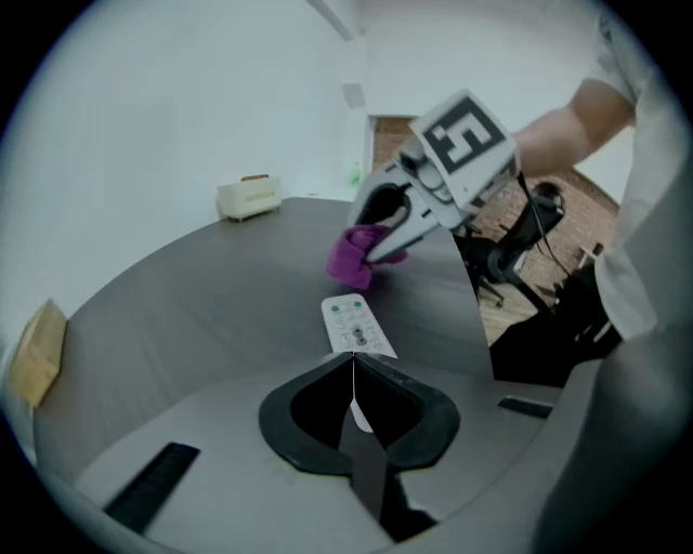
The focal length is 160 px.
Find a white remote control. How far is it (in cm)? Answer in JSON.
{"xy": [356, 326], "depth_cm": 15.8}
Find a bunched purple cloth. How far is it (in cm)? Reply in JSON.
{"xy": [352, 254], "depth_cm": 18.1}
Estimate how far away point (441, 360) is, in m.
0.139
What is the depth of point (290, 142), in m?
0.706
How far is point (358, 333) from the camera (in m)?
0.151
